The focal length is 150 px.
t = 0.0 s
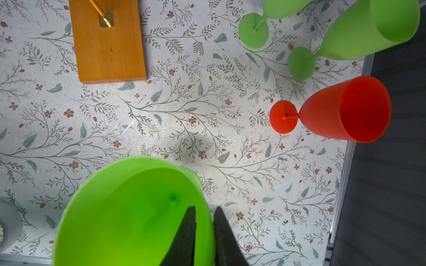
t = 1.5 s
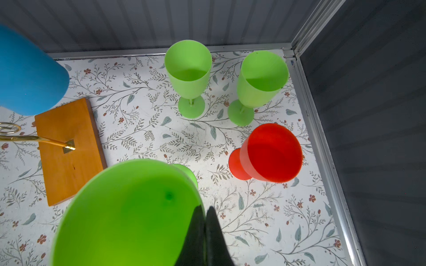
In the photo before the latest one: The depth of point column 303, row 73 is 367 mm.
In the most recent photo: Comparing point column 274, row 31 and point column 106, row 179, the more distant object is point column 274, row 31.
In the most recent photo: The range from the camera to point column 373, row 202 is 342 mm.
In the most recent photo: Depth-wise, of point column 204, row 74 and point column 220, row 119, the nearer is point column 204, row 74.
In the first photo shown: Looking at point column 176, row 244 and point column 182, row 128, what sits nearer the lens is point column 176, row 244.
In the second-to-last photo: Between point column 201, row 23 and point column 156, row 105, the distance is 195 mm.
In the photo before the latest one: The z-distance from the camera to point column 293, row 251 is 374 mm.
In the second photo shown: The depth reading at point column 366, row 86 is 338 mm.
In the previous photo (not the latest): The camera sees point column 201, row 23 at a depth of 329 mm.
